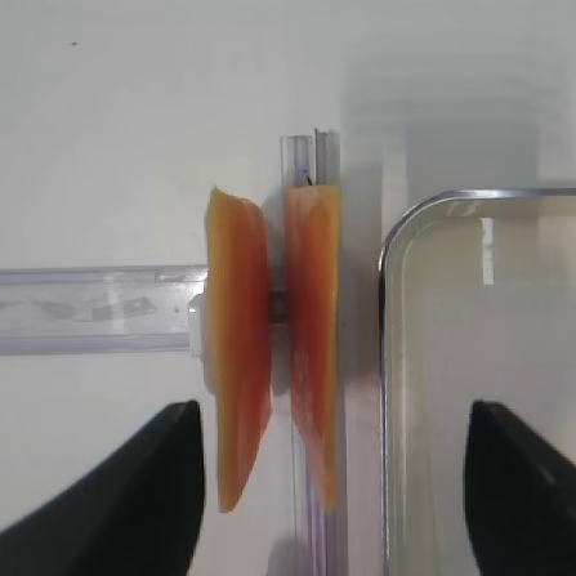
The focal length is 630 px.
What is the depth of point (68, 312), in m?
0.256
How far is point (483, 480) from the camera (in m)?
0.107
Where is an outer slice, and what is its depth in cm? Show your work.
Position in the image: (236, 316)
Endpoints: (233, 195), (243, 490)
Size in pixels = sqrt((243 - 233)^2 + (490 - 195)^2) = 295 px
True size ≈ 8.0 cm
Distance from the camera = focal length * true size / size in pixels = 630 * 8.0 / 295 = 17.1 cm
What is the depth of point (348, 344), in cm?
25.6
